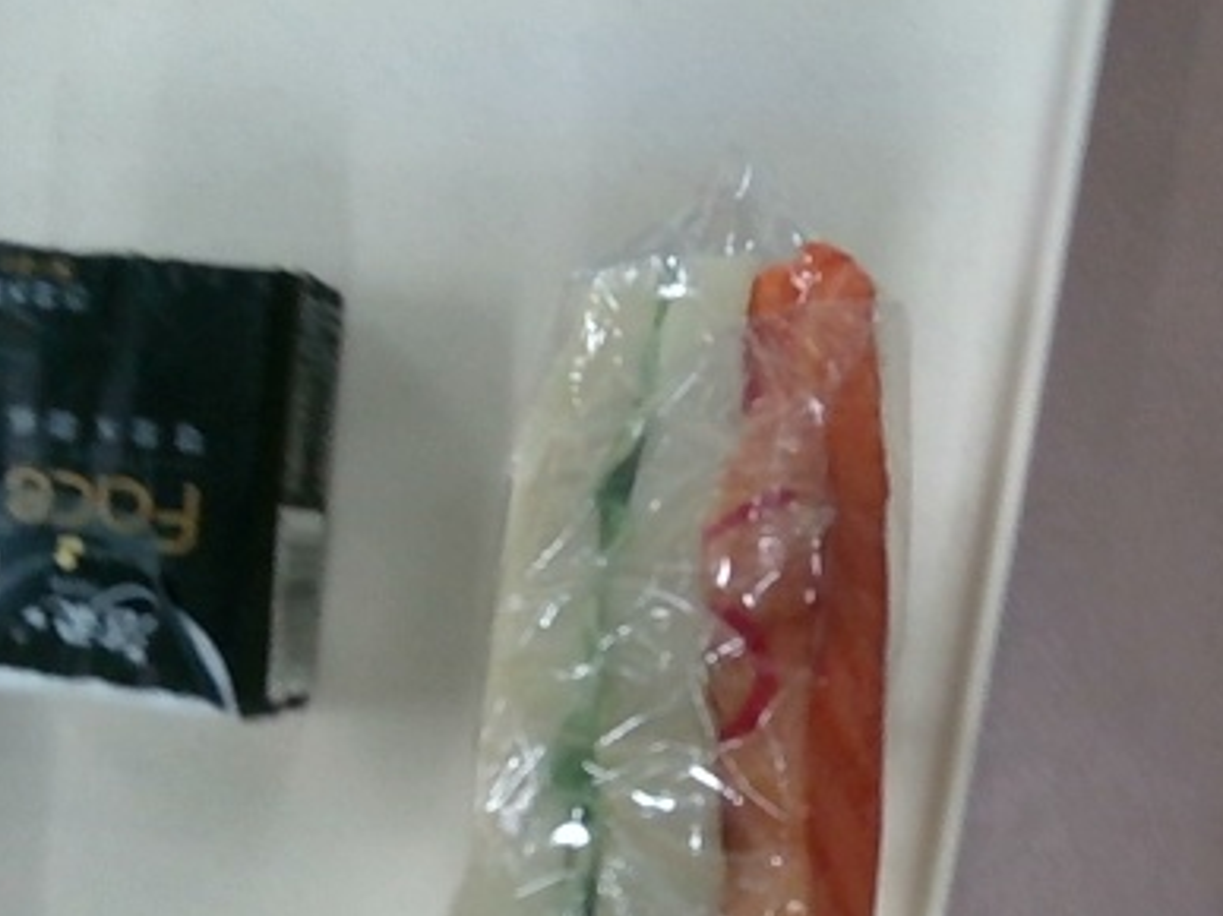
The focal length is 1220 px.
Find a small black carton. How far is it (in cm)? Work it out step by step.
Location: (146, 443)
Edges: (127, 690), (160, 259)
Apparent size = √((160 - 127)² + (690 - 259)²) = 432 px
True size ≈ 6.7 cm
Distance = focal length · true size / apparent size = 1220 · 6.7 / 432 = 18.9 cm
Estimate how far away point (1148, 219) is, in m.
0.211
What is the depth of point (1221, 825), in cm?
21.8
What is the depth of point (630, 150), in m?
0.211
